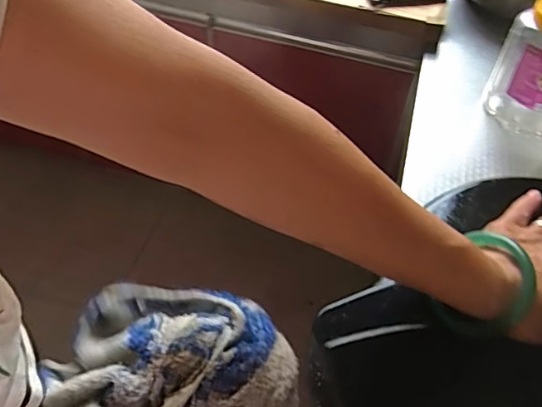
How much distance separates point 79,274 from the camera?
1.389m

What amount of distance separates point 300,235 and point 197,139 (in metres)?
0.101

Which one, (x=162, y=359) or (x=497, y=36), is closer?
(x=162, y=359)

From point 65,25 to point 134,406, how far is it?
0.811ft

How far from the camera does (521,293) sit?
0.323m

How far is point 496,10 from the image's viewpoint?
77.0 cm

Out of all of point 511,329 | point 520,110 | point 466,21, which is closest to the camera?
point 511,329

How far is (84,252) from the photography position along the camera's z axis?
1.405m

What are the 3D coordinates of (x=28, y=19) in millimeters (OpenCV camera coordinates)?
(-93, -72, 190)

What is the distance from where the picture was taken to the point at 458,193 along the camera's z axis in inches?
17.43

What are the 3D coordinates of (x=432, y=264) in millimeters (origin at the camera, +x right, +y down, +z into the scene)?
(104, 38, 309)

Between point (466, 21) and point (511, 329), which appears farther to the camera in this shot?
point (466, 21)

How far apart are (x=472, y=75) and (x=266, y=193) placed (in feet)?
1.856

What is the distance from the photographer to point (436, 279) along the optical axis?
12.52 inches

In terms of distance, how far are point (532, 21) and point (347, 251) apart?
0.459 m

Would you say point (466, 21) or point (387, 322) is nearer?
point (387, 322)

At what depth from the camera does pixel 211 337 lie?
0.344 m

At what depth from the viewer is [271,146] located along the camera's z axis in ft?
0.892

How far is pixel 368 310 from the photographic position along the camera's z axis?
1.216 feet

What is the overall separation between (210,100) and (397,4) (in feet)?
2.007

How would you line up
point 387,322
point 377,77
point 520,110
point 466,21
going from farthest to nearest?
point 377,77, point 466,21, point 520,110, point 387,322

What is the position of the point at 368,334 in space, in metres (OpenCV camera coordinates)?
(0.071, 0.091, 0.360)

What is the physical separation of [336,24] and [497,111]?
12.24 inches
